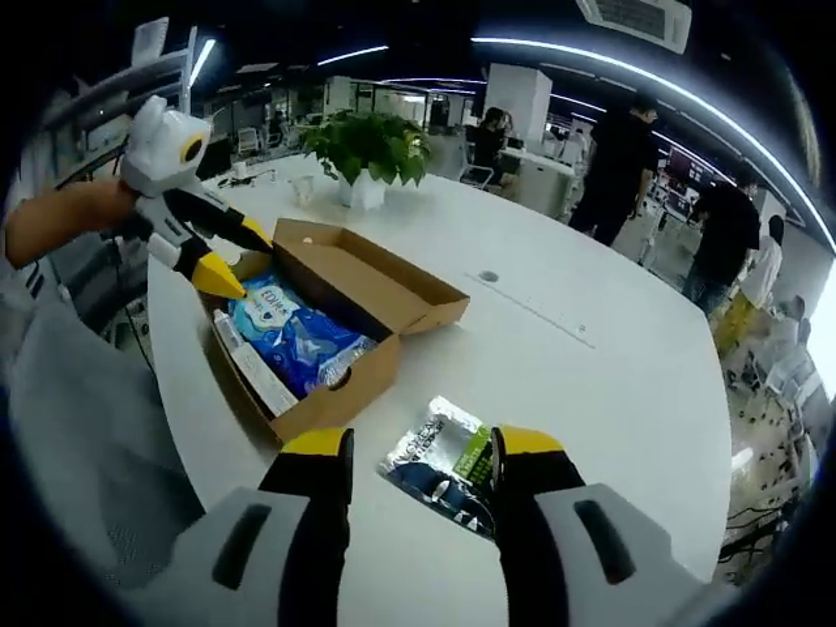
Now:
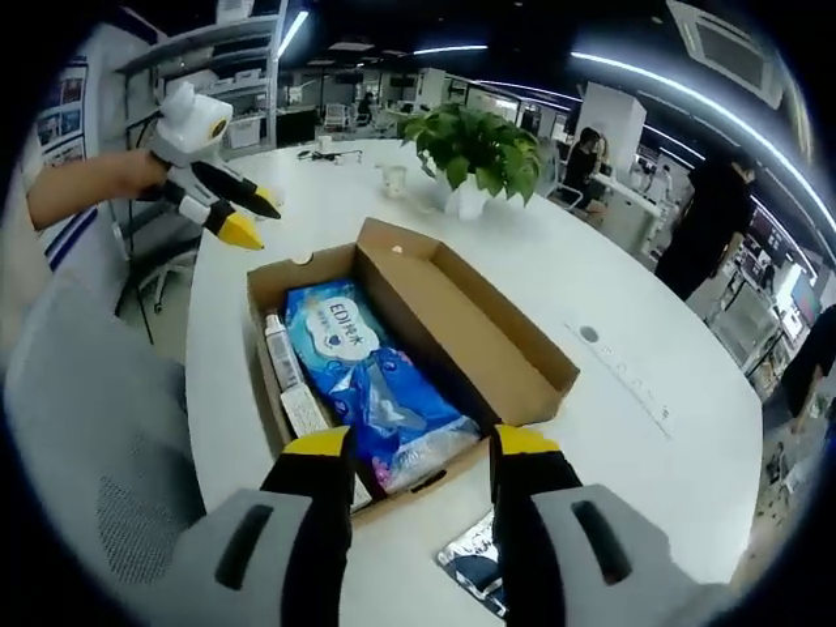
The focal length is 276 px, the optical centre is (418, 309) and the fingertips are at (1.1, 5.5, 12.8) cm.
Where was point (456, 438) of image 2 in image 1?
[360, 352]
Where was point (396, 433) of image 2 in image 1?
[317, 360]
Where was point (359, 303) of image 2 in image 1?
[284, 287]
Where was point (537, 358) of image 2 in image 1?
[430, 295]
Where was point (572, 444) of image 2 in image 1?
[479, 362]
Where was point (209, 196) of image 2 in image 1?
[180, 233]
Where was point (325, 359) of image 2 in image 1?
[262, 331]
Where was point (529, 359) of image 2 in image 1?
[424, 298]
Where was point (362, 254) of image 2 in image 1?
[279, 247]
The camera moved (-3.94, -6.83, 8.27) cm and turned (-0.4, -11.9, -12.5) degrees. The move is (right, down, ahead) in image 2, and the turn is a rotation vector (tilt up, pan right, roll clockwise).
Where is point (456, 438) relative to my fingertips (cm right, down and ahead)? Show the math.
Match in image 1: (360, 352)
Lens distortion: too large to triangulate
Depth ≈ 20.7 cm
Right of the camera ≈ 3.1 cm
Down from the camera ≈ 10.6 cm
From the fingertips = (right, down, depth) - fingertips = (3.1, 10.6, 20.7) - (1.1, 5.5, 12.8) = (2.0, 5.1, 7.9) cm
Between the fingers? no
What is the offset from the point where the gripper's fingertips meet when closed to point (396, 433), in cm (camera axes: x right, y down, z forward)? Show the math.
Match in image 1: (317, 360)
Lens distortion: too large to triangulate
Depth ≈ 20.9 cm
Right of the camera ≈ -1.8 cm
Down from the camera ≈ 10.1 cm
From the fingertips = (right, down, depth) - fingertips = (-1.8, 10.1, 20.9) - (1.1, 5.5, 12.8) = (-2.9, 4.6, 8.1) cm
Between the fingers? no
